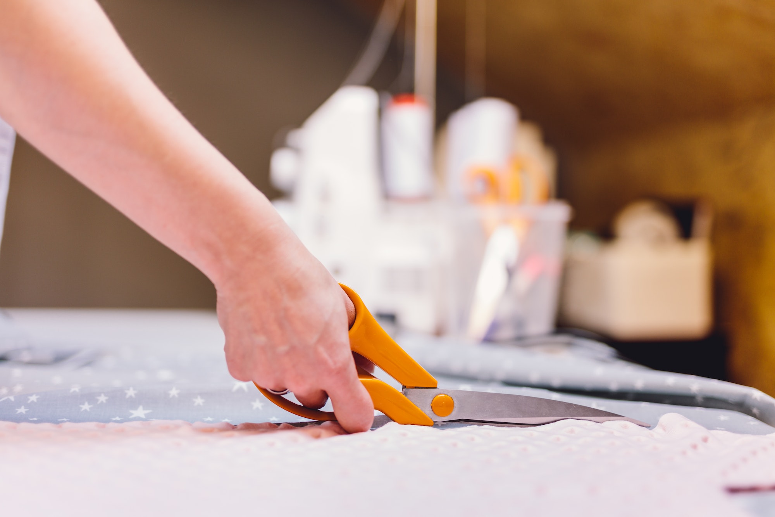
Need the steel scissor blade at (506, 407)'s length. (Unit: centimetres) Answer in a sentence.
End to end, the steel scissor blade at (506, 407) spans about 15.5 cm.
Before I do anything, I need to know how wide the plastic storage container at (506, 270) is. (Unit: centimetres) Answer in a sentence.
The plastic storage container at (506, 270) is approximately 18.9 cm in width.
Find the depth of the plastic storage container at (506, 270). (Unit: centimetres) Answer in a sentence.
The z-distance from the camera to the plastic storage container at (506, 270) is 70.9 cm.
The scissors at (427, 389) and the white thread spool at (407, 148): which one is nearer to the camera? Answer in a sentence.
Between the scissors at (427, 389) and the white thread spool at (407, 148), the one more in the foreground is the scissors.
I'm curious how long the white thread spool at (407, 148) is. (Unit: centimetres) Answer in a sentence.
A ruler laid along the white thread spool at (407, 148) would read about 14.9 cm.
